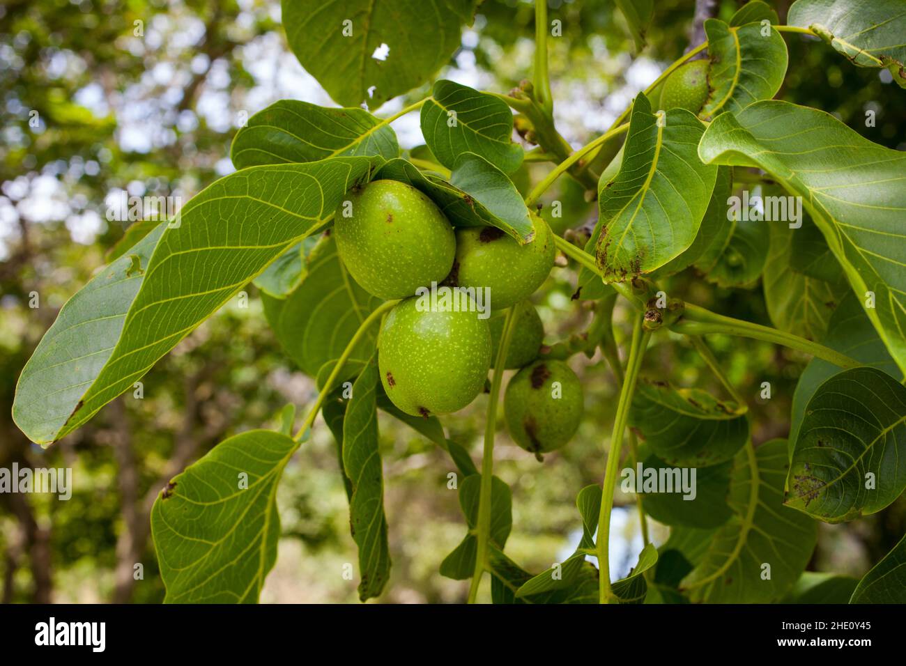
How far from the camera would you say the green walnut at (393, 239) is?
Maybe 395 mm.
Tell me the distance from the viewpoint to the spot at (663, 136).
Roughly 419 mm.
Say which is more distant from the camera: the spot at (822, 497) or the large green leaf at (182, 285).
It would be the spot at (822, 497).
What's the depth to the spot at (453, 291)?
It's roughly 413 mm from the lens.
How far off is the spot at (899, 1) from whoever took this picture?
The depth is 443 mm.
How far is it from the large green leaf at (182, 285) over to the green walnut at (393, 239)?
Estimated: 78 mm.
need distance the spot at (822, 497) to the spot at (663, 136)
Somewhere around 156 mm.
